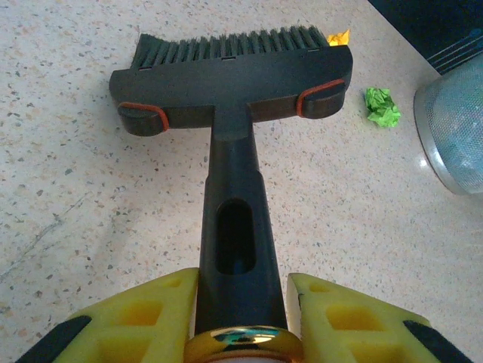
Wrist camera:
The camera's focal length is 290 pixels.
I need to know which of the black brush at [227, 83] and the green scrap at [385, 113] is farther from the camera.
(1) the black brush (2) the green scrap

2

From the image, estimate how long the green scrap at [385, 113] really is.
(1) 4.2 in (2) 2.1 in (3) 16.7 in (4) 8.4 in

2

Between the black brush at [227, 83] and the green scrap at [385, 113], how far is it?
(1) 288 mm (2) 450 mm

1

